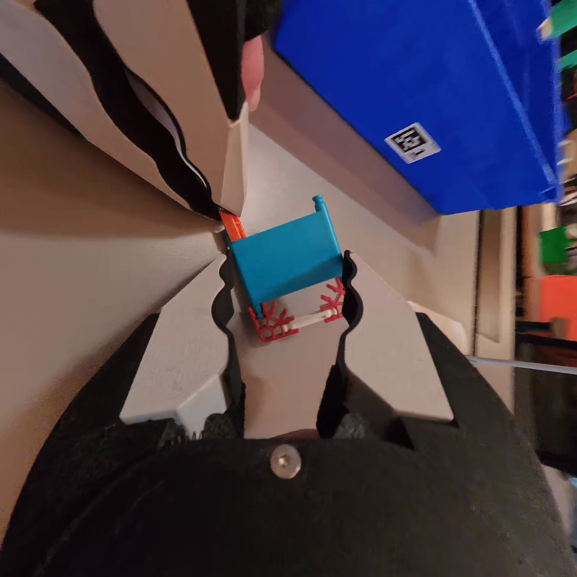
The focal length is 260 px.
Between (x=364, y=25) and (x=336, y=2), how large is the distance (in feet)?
0.066

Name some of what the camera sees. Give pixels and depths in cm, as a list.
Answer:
- blue panel [287,264]: 14.7 cm
- blue bin [417,83]: 17.3 cm
- white rod [309,320]: 15.1 cm
- orange box [570,305]: 124.7 cm
- white marker tag [411,143]: 22.6 cm

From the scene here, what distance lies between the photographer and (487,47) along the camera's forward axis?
14.2cm

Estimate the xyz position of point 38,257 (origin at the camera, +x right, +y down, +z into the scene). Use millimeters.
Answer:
(-100, -13, 106)

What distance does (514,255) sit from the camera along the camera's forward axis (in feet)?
5.119

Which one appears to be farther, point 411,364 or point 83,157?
point 83,157

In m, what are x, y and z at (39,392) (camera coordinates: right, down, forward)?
(-0.097, 0.040, 0.105)

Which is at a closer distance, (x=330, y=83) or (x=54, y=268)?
(x=54, y=268)

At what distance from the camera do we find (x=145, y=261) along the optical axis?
0.129 meters

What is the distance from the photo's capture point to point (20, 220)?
10.3 centimetres

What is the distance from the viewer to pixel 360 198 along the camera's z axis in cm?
23.0

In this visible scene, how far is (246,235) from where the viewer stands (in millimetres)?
162

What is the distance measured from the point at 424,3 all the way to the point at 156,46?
150mm

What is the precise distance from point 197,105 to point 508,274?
0.580m

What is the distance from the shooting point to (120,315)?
12.2 centimetres

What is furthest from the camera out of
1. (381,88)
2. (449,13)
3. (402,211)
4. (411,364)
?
(402,211)

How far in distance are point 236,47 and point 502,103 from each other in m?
0.198

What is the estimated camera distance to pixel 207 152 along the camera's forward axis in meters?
0.096
